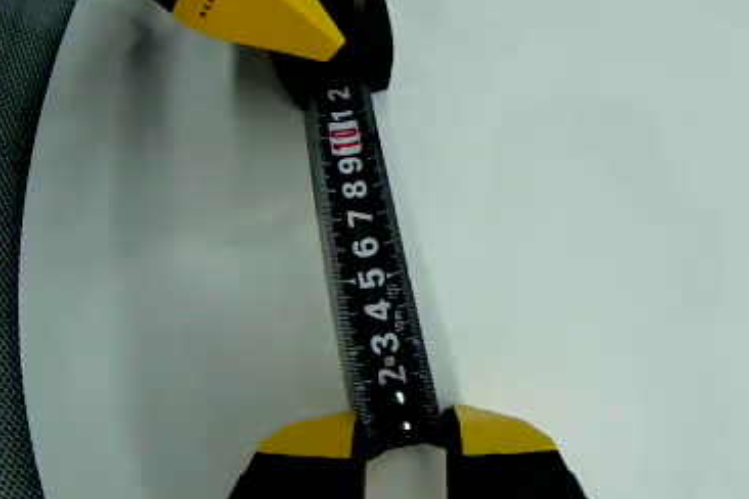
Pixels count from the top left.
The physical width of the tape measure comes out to 0.9in.
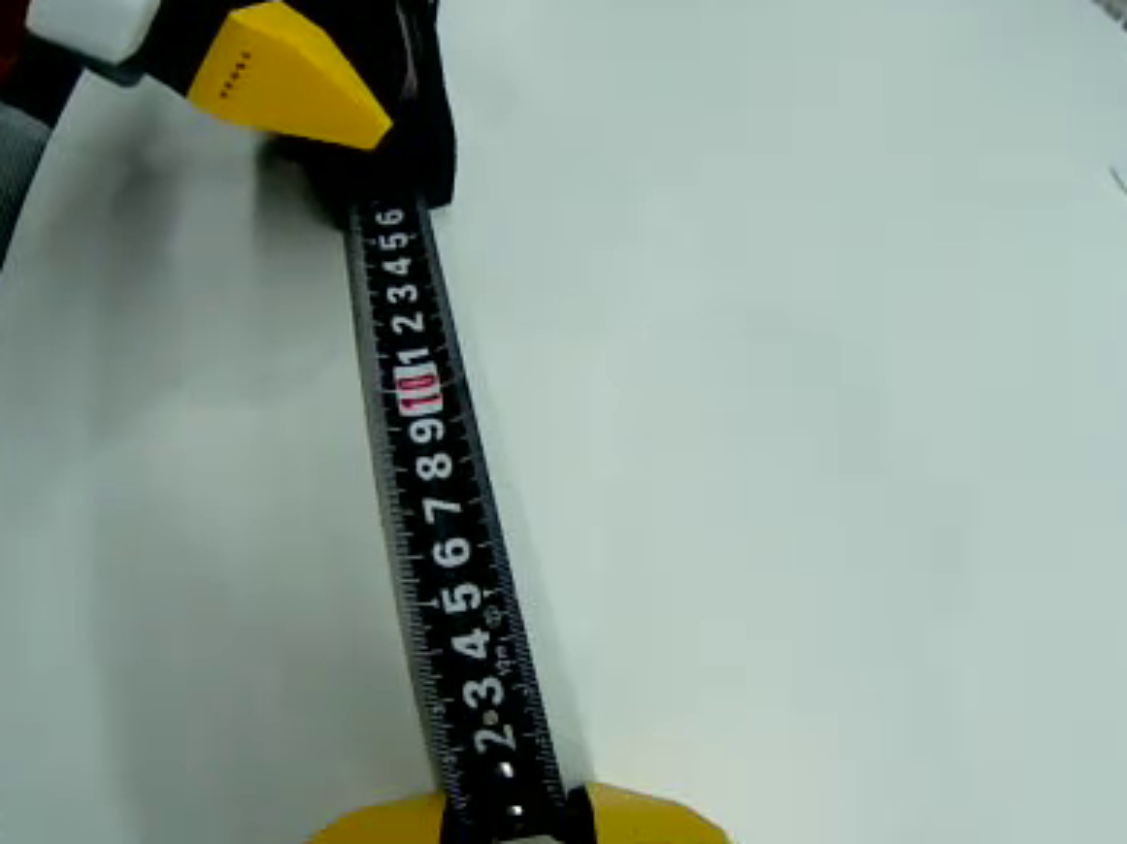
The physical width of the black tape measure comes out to 0.9in.
